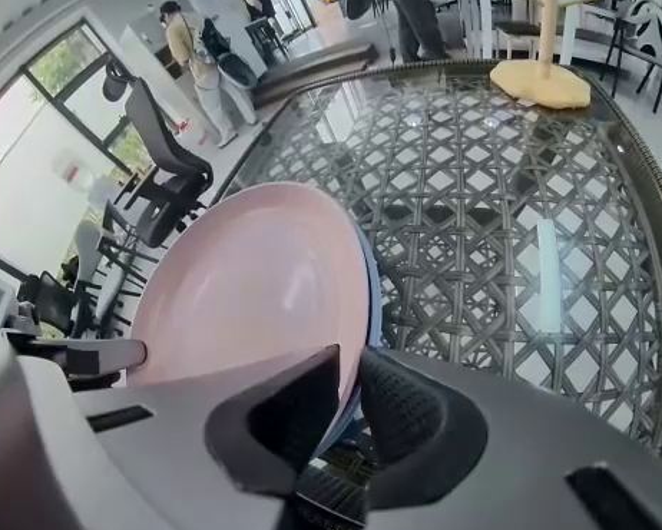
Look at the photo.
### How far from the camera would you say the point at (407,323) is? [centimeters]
Around 15.9 cm.

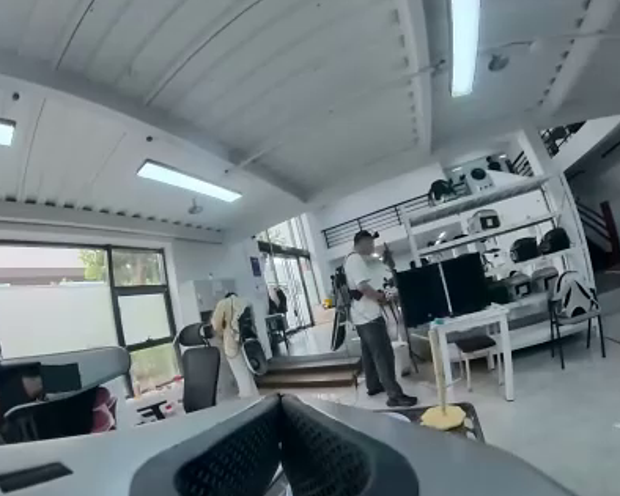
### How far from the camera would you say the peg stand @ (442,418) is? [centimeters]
Around 66.4 cm.

